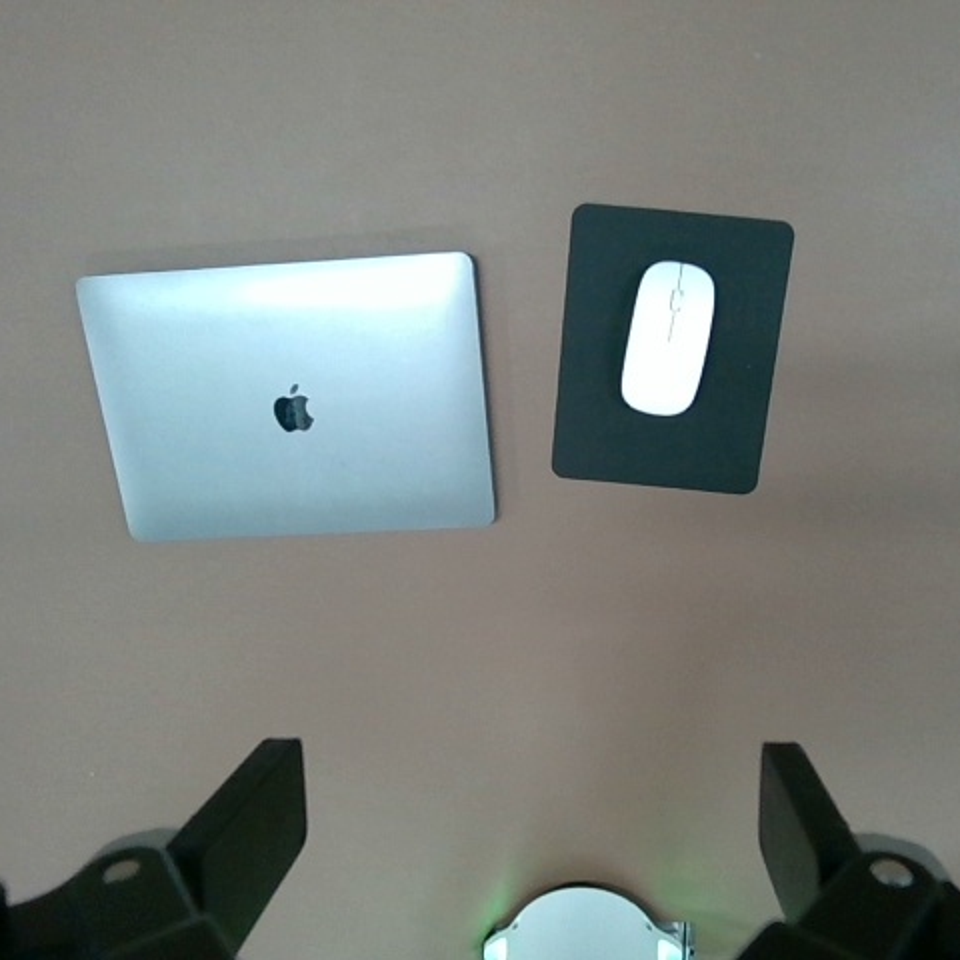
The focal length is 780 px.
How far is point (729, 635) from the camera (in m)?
0.657
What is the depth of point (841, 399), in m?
0.602
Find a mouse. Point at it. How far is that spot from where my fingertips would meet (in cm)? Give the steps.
Where the fingertips would meet: pixel (531, 781), depth: about 16.4 cm
Mouse: pixel (669, 335), depth: about 56.7 cm
Forward = object depth - fingertip depth = 56.7 - 16.4 = 40.3 cm
Right of the fingertips: about 7.5 cm
Down from the fingertips: about -17.5 cm
Straight-line distance = sqrt(forward^2 + right^2 + down^2) = sqrt(40.3^2 + 7.5^2 + (-17.5)^2) = 44.6 cm
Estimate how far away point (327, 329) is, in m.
0.587
